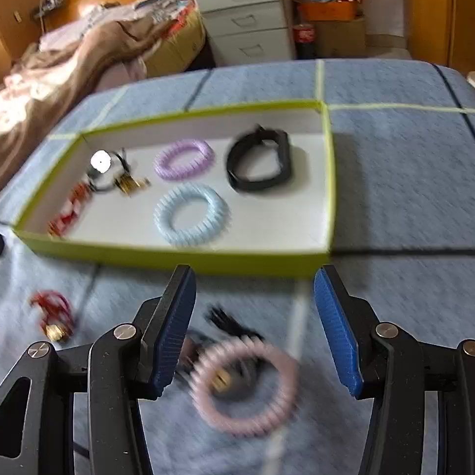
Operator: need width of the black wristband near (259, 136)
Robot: 5.2cm
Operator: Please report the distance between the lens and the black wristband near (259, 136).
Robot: 25.6cm
